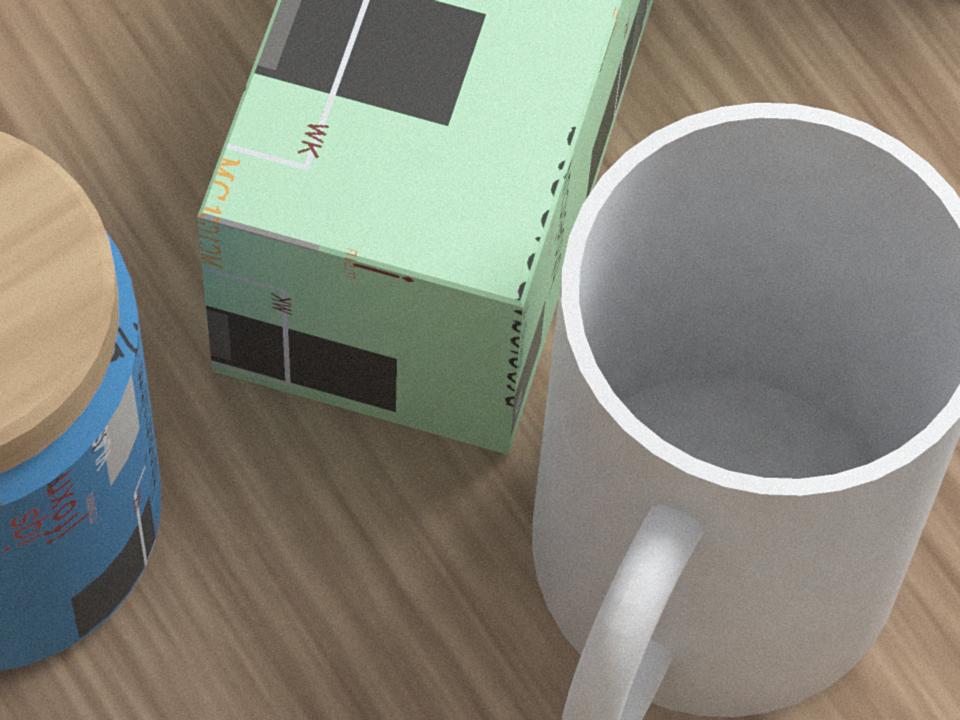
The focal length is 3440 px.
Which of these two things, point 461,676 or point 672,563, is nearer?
point 672,563

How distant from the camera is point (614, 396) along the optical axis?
1.924ft

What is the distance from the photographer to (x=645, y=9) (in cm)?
73.7

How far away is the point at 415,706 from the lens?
683mm

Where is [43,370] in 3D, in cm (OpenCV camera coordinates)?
(-7.5, 0.2, 59.5)

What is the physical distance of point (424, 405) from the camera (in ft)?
2.281

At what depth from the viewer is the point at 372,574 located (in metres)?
0.694

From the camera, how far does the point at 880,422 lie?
26.99 inches

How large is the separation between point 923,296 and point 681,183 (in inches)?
1.96

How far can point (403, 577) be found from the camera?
27.33 inches

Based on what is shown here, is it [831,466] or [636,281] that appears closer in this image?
[636,281]

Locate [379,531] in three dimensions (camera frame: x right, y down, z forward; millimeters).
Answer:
(-20, 35, 698)

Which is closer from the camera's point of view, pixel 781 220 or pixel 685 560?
pixel 685 560

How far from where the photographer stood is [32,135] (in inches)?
28.90

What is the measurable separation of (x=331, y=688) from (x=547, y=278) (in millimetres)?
92

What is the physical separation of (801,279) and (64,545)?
150 mm

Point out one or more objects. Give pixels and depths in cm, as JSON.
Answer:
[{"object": "mug", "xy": [753, 362], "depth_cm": 70.2}]

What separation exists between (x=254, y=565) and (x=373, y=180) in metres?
0.090
